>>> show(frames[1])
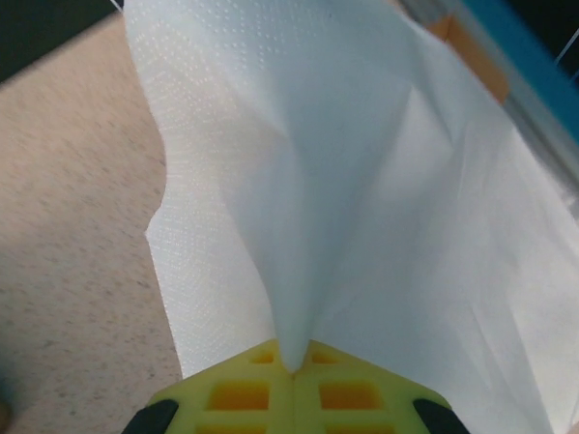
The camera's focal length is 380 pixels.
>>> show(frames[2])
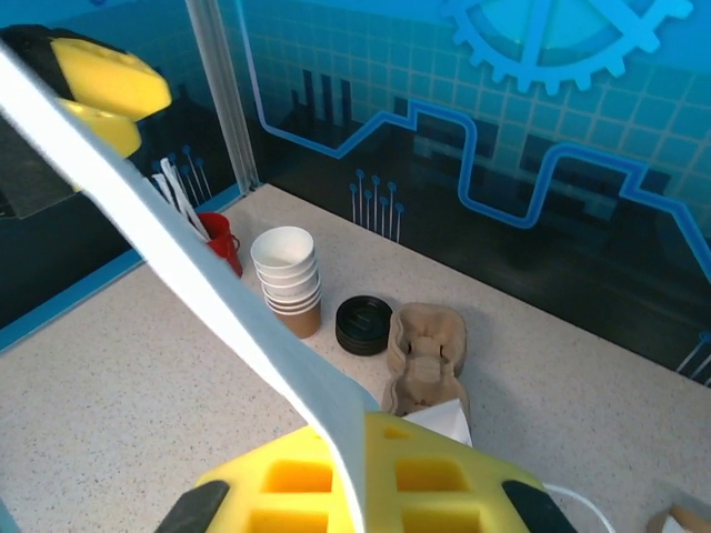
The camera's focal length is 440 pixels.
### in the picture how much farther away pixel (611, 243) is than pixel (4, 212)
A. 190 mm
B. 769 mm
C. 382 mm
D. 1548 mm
C

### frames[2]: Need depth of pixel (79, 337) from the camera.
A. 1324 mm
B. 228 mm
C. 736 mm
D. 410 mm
C

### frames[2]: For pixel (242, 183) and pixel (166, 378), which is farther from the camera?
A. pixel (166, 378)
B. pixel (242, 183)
B

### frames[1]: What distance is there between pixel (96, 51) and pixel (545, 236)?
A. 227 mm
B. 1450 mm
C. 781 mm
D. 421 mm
D

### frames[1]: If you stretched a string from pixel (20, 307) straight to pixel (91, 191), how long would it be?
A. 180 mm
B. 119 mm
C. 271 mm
B

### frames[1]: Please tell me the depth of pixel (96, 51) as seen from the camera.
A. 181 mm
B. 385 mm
B

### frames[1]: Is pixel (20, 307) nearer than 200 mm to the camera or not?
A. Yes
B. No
B

